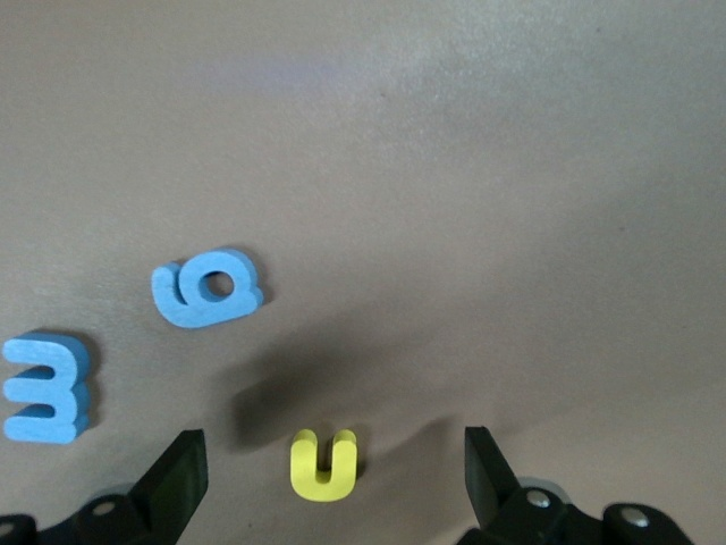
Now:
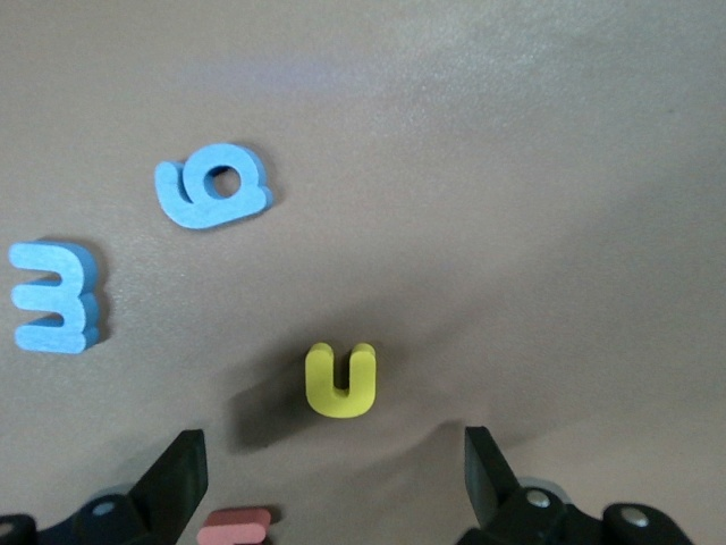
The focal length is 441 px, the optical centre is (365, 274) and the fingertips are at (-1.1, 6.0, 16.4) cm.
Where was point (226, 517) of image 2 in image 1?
out of view
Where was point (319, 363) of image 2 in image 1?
[303, 453]
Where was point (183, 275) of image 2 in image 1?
[175, 366]
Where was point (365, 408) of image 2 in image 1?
[347, 490]
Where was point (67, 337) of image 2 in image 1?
[57, 428]
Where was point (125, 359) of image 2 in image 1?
[114, 443]
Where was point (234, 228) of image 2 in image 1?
[226, 326]
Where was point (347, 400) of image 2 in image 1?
[329, 485]
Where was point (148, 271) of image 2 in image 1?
[140, 362]
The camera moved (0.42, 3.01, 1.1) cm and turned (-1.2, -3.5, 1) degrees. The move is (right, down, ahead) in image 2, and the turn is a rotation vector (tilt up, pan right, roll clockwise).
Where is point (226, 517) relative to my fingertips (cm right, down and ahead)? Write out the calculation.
Match in image 1: out of view, so can't triangulate
Depth by eye ≈ 16.1 cm
Right of the camera = (x - centre x) × depth / focal length = (226 - 365) × 16.1 / 441 = -5.1 cm
Down from the camera = (y - centre y) × depth / focal length = (517 - 274) × 16.1 / 441 = 8.9 cm
Offset = (right, down, depth) - fingertips = (-5.1, 8.9, 16.1) - (-1.1, 6.0, 16.4) = (-4.0, 2.9, -0.3) cm
Between the fingers? no
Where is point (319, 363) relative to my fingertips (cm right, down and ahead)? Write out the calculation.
Match in image 1: (303, 453)
Lens distortion: small
Corrected for the turn = (303, 453) rotated by (1.2, 3.5, -1) degrees = (334, 442)
Parallax in y = 442 - 363 = 79 px
Pixels from centre = 442 - 274 = 168 px
Depth = (focal length × move down - pixels from centre × move ahead) / parallax = (441 × 3.01 - 168 × 1.1) / 79 = (1327.41 - 184.8) / 79 = 1142.61 / 79 = 14.5 cm
Right of the camera = (x - centre x) × depth / focal length = (319 - 365) × 14.5 / 441 = -1.5 cm
Down from the camera = (y - centre y) × depth / focal length = (363 - 274) × 14.5 / 441 = 2.9 cm
Offset = (right, down, depth) - fingertips = (-1.5, 2.9, 14.5) - (-1.1, 6.0, 16.4) = (-0.4, -3.1, -1.9) cm
Between the fingers? no
